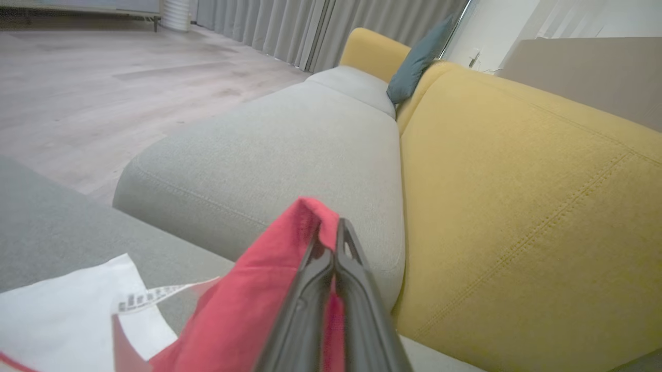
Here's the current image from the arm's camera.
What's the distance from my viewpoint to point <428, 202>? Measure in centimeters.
56.0 cm
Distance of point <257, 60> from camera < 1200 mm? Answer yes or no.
no
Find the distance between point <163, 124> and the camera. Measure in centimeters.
115.7 cm
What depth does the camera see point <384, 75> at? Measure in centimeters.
233.3 cm
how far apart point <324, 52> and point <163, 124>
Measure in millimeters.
2592 mm
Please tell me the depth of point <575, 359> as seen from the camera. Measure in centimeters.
35.4 cm
